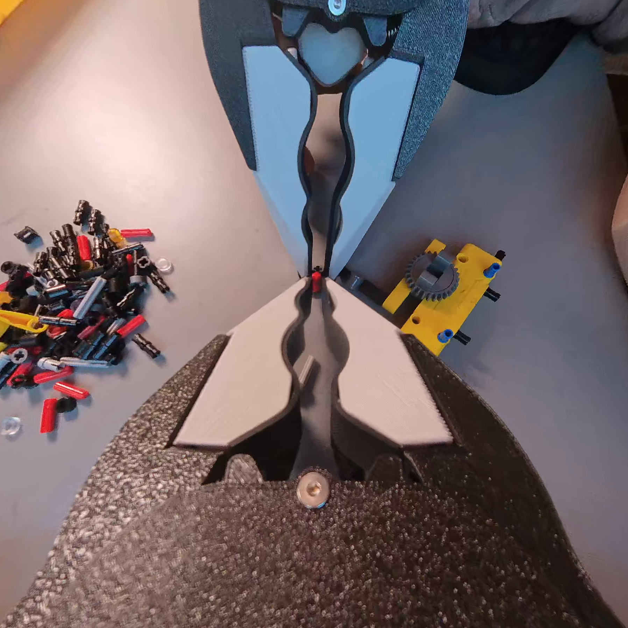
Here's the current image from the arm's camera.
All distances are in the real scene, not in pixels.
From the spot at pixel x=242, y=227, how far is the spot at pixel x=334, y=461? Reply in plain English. The straight-line distance between the spot at pixel x=242, y=227 and the spot at pixel x=334, y=461 is 14.5 centimeters.
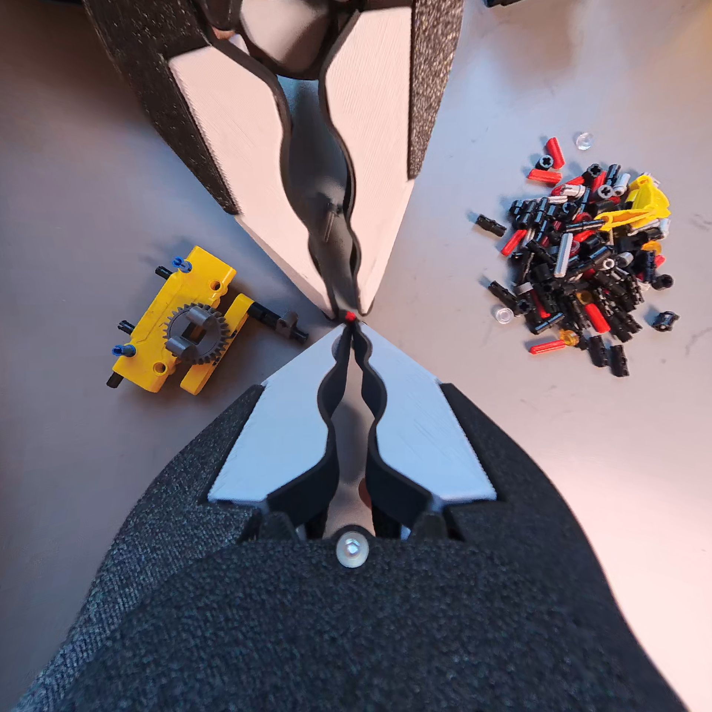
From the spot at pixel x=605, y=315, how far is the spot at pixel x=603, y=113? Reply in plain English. The straight-line distance between the spot at pixel x=605, y=315 and the spot at pixel x=603, y=113 is 11.5 centimeters.
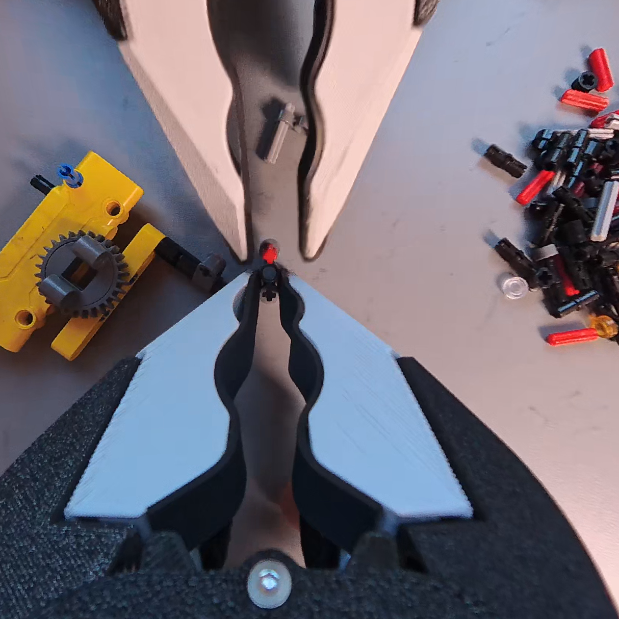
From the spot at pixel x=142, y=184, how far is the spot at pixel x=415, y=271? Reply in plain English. The straight-line distance between the spot at pixel x=142, y=184 and the spot at pixel x=415, y=271 is 11.0 centimeters.
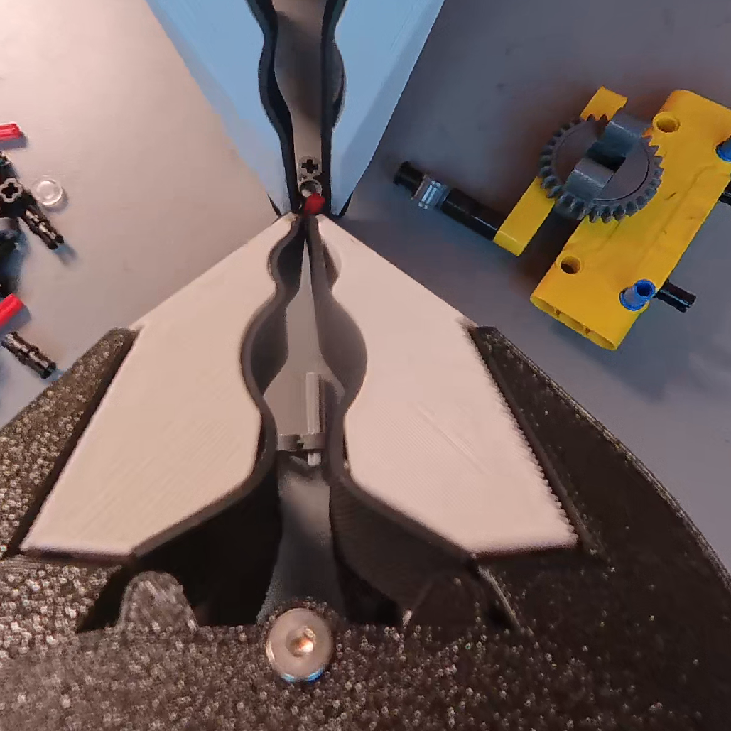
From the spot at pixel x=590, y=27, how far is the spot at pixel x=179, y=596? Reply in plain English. The straight-line distance between the spot at pixel x=590, y=27 and the spot at pixel x=179, y=596 is 18.9 centimeters.
